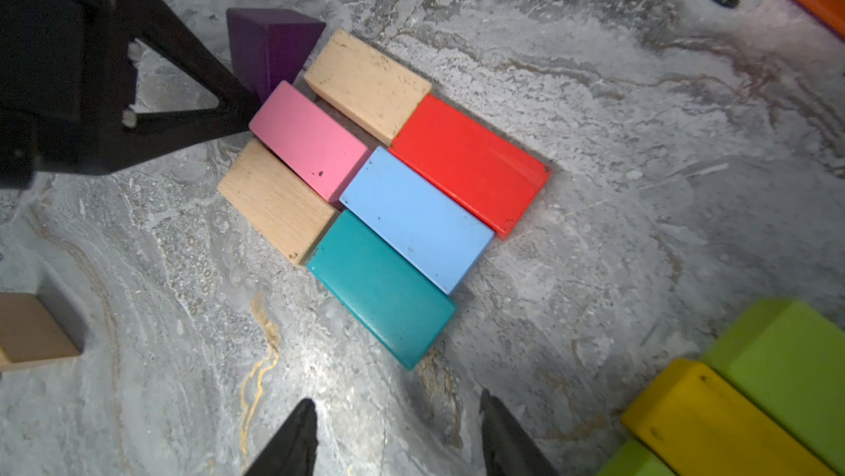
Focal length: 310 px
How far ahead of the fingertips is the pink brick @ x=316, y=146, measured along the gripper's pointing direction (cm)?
8.2 cm.

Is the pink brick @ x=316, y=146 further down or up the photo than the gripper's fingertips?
Up.

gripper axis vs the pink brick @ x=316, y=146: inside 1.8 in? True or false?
false

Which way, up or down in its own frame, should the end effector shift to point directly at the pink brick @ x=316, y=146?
Up.

